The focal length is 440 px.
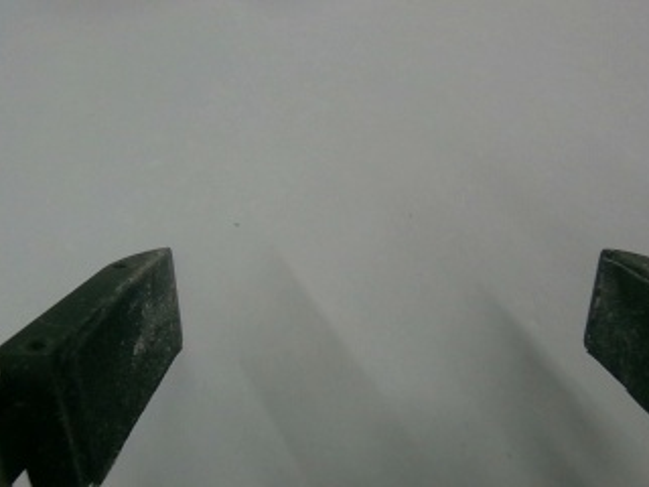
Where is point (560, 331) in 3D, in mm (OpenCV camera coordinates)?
(61, 23, 111)

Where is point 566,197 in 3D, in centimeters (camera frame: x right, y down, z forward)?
(7.4, -1.4, 13.0)

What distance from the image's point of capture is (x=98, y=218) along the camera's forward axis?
14.4 cm

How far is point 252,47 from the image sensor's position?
0.594 ft

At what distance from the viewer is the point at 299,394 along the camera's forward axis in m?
0.110

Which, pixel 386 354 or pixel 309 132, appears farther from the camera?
pixel 309 132

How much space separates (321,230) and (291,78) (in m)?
0.070

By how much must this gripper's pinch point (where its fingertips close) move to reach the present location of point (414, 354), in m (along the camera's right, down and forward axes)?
(0.009, 0.022, 0.000)

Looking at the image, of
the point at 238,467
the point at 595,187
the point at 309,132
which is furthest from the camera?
the point at 309,132

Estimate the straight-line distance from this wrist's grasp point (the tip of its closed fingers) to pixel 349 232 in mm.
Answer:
23

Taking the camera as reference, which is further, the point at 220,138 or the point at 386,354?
the point at 220,138

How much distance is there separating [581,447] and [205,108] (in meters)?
0.156

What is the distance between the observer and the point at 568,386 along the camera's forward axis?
10.4cm

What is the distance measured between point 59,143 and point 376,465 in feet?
0.499

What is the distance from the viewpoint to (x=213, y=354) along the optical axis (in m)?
0.118

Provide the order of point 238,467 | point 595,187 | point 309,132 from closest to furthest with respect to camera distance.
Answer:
point 238,467, point 595,187, point 309,132

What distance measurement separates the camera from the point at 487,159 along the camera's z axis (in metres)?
0.140

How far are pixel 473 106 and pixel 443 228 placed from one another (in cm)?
5.3

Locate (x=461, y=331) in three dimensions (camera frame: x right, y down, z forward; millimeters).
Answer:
(36, 23, 113)

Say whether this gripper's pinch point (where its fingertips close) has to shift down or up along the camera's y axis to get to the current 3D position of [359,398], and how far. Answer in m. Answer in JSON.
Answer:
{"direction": "down", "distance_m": 0.032}

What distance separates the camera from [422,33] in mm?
175

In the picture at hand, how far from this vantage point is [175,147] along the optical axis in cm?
15.7

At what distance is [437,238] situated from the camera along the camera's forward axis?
12.8 centimetres

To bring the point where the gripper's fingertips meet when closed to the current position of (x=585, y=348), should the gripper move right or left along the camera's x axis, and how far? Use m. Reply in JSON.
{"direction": "right", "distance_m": 0.052}

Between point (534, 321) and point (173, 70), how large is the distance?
160mm

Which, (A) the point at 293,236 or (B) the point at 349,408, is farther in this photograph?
(A) the point at 293,236

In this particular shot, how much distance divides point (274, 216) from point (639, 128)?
124 millimetres
